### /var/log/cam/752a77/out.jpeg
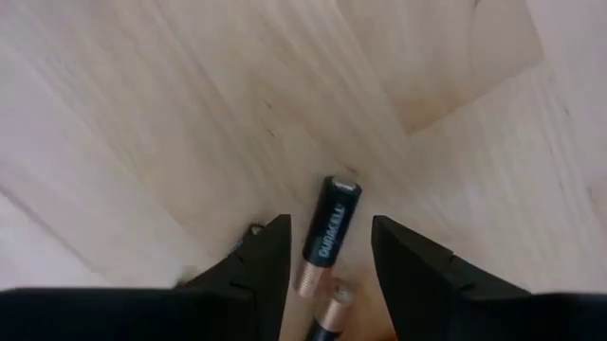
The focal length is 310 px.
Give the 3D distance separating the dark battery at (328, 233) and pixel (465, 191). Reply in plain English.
Roughly 5.3 centimetres.
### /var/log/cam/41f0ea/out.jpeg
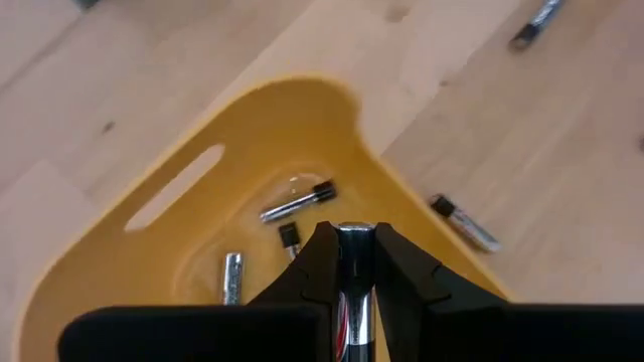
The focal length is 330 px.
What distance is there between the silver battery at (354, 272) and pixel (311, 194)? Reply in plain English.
Approximately 9.5 centimetres.
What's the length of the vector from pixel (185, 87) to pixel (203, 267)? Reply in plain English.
~10.4 centimetres
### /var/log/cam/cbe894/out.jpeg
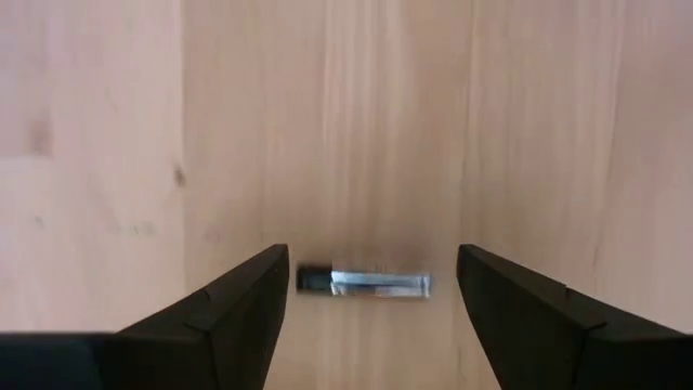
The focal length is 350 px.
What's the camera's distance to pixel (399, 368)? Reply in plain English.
Depth: 12.2 centimetres.
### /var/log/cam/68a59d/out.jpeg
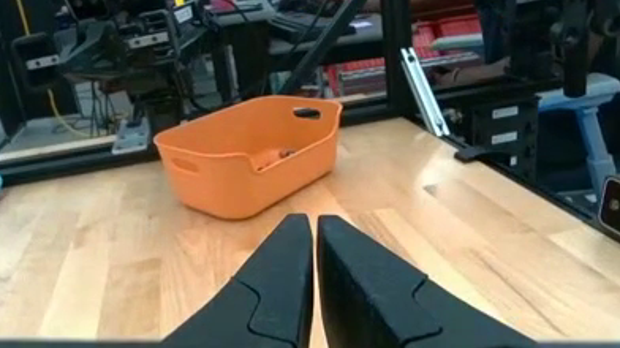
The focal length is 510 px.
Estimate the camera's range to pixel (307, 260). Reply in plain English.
8.2 centimetres or so.
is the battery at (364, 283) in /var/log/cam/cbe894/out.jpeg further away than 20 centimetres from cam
No.
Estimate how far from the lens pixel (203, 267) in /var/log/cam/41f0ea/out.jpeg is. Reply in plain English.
Roughly 17.7 centimetres from the viewpoint.
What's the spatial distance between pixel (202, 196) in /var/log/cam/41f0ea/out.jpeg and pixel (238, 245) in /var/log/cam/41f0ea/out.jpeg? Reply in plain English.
That's roughly 3.4 centimetres.
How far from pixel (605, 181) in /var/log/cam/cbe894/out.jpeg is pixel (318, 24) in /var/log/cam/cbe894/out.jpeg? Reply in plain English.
Close to 10.6 centimetres.
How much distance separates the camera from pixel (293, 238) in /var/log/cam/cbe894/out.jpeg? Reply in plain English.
Roughly 11.9 centimetres.
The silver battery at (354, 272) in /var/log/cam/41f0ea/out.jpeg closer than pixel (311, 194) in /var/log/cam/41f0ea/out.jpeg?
Yes.
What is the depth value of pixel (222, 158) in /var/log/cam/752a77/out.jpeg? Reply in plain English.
Somewhere near 11.1 centimetres.
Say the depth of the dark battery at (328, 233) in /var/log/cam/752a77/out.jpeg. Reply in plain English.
11.1 centimetres.
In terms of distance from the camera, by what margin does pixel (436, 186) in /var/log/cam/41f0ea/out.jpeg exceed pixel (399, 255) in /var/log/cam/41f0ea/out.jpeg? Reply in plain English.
It's 11.5 centimetres farther away.
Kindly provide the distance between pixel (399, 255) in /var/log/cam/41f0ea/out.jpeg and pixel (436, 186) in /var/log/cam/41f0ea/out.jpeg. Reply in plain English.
approx 12.5 centimetres
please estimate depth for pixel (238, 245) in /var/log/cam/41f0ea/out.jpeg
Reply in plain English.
Roughly 18.0 centimetres.
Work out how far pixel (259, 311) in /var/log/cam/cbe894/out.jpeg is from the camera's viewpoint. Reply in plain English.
Approximately 7.7 centimetres.
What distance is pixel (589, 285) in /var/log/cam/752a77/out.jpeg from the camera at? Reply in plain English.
Somewhere near 12.7 centimetres.
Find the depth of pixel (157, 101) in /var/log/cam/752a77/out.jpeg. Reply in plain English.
The depth is 10.4 centimetres.
